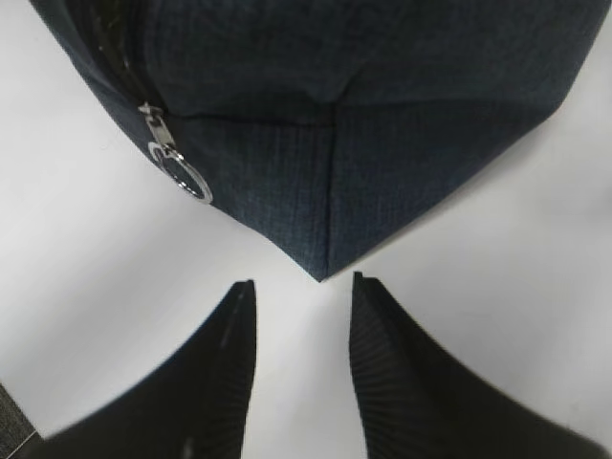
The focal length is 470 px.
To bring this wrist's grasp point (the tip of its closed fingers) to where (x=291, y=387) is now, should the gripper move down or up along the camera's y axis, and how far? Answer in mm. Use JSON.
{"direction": "down", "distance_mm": 49}

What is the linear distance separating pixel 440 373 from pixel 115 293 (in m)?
0.18

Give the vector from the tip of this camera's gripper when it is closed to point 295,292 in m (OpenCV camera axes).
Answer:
(-0.004, 0.012, 0.096)

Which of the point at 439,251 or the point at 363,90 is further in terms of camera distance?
the point at 439,251

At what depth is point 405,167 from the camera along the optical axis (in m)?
0.17

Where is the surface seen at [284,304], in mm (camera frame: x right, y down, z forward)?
(-11, 43, 215)

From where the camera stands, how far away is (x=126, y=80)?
0.407 feet

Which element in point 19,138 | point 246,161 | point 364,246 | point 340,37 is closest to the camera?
point 340,37

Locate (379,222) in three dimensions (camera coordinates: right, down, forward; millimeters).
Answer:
(29, 4, 190)

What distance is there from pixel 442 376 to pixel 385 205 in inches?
4.36

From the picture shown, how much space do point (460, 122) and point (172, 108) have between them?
0.293ft

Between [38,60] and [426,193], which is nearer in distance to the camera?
[426,193]

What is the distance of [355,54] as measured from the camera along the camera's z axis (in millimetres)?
99

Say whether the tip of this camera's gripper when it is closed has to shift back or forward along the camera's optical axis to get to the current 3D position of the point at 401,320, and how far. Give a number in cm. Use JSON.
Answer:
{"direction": "back", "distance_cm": 2.7}

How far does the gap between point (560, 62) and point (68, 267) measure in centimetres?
22.2

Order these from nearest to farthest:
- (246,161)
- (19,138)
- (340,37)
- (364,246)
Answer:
(340,37), (246,161), (364,246), (19,138)

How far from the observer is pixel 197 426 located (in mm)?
62

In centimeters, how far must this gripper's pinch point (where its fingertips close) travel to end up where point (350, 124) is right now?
6.0

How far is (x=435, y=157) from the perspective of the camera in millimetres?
164

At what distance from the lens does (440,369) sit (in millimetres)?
78

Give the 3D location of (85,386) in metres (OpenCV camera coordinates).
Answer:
(-0.096, 0.075, 0.204)

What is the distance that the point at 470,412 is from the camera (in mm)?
66

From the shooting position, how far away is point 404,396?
71 mm

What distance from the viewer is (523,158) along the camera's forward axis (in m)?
0.24

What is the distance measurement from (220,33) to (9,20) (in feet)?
0.97

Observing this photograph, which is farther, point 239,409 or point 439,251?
point 439,251

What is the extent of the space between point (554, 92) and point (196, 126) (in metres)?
0.11
